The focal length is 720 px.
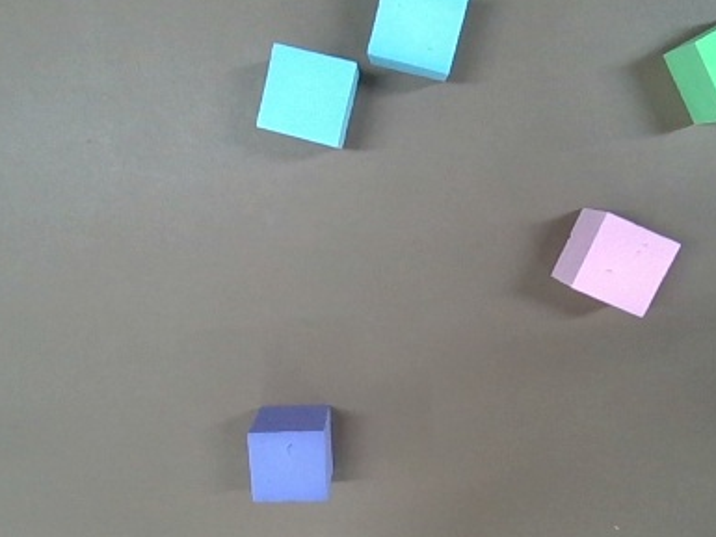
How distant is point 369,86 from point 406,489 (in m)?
0.34

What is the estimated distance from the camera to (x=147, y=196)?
592mm

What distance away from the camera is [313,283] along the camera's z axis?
23.50 inches

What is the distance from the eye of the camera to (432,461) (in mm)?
614

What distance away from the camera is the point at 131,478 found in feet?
2.06

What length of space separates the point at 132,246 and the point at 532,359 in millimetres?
344

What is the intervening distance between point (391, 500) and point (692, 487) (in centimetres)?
26.4

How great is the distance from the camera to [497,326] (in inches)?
23.42

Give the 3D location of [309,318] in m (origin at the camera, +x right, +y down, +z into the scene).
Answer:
(-0.040, 0.043, 0.601)

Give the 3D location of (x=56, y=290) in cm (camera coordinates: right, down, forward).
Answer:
(-25.2, 1.9, 60.6)

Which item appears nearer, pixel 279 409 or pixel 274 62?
pixel 274 62

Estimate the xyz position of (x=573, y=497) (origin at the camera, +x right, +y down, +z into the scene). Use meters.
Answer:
(0.189, 0.201, 0.613)

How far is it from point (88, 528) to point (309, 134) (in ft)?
1.33

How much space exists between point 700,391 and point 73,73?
57.4cm

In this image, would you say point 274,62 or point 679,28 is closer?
point 274,62

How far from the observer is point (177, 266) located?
59.9 centimetres

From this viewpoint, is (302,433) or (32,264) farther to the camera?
(32,264)

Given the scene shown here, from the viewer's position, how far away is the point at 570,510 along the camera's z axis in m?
0.61

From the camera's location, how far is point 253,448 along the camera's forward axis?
557 mm

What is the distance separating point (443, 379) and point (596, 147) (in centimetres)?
22.4

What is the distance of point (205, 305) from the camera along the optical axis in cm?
60.3

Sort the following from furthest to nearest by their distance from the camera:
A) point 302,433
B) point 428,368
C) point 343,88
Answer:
1. point 428,368
2. point 302,433
3. point 343,88

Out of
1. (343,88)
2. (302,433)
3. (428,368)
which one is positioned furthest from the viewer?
(428,368)
